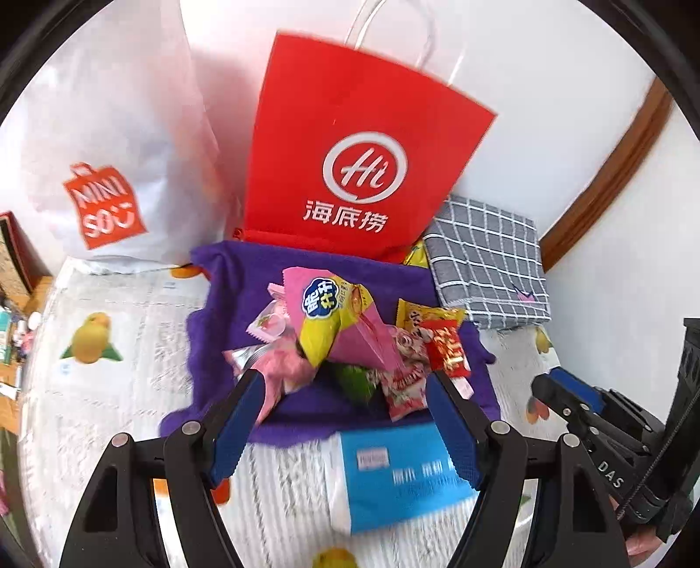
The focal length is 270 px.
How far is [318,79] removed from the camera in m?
0.16

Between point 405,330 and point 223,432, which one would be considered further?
point 405,330

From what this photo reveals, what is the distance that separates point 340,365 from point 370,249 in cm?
16.9

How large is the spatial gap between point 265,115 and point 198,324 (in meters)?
0.20

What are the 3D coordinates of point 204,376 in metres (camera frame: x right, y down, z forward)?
(-0.120, 0.063, 0.202)

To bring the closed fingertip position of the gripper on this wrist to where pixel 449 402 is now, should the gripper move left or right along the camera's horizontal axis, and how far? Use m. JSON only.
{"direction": "right", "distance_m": 0.037}

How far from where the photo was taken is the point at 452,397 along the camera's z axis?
0.09m

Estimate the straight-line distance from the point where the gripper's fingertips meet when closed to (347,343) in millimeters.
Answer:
91

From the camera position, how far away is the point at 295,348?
22.0 centimetres

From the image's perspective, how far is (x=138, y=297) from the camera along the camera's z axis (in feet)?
0.80

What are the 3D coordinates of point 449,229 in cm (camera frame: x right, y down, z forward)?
(17.0, -12.0, 40.1)

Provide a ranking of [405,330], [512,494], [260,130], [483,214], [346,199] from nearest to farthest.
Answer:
[512,494] → [260,130] → [346,199] → [405,330] → [483,214]

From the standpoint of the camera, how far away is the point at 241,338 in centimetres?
26.2

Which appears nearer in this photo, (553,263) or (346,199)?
(346,199)

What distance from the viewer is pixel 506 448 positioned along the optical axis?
0.06m

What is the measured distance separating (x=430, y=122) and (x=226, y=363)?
0.30 metres

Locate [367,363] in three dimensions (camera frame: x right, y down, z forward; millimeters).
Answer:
(20, 52, 228)

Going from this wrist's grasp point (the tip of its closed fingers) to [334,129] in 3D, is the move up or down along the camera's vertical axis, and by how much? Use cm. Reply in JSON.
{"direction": "up", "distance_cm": 18.8}

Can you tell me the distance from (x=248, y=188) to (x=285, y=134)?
2.76 inches

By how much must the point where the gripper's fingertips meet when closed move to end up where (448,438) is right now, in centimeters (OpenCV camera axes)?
(3.5, 1.1, -5.3)

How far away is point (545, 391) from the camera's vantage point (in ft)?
0.46

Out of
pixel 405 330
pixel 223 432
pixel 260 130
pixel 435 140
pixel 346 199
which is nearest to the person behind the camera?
pixel 223 432

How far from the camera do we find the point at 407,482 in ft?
0.57

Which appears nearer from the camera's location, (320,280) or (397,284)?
(320,280)

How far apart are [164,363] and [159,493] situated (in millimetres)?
129

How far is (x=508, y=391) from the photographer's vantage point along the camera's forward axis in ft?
1.11

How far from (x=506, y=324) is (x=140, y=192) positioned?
520mm
